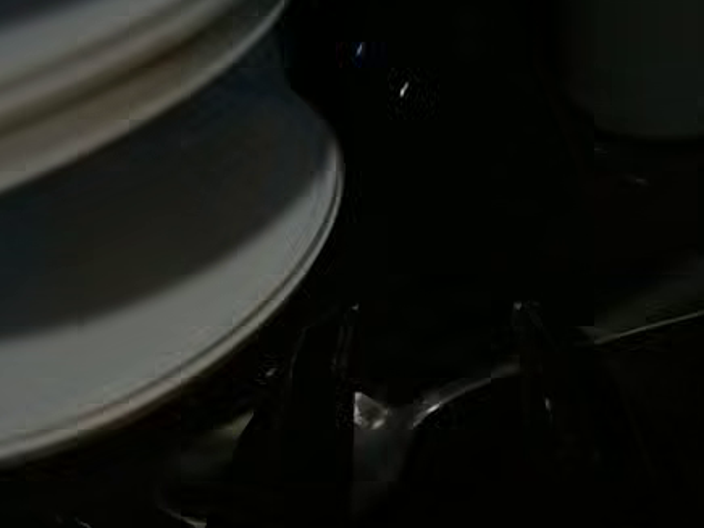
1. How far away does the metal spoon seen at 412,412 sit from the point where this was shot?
18cm
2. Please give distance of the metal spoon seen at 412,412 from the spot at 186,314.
8cm
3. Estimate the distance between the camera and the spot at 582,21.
25cm
